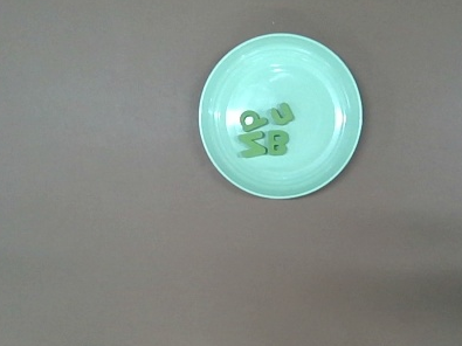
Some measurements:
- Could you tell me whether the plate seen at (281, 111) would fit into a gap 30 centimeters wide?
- Yep.
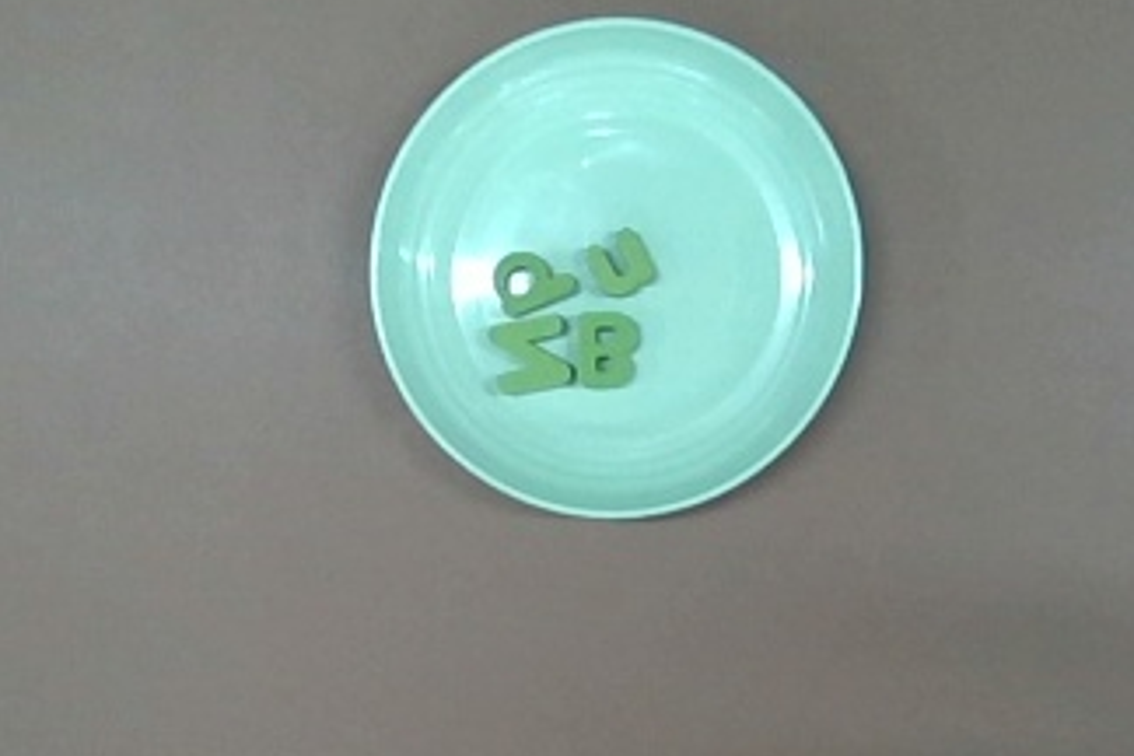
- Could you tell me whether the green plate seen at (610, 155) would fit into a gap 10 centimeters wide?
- Nope.
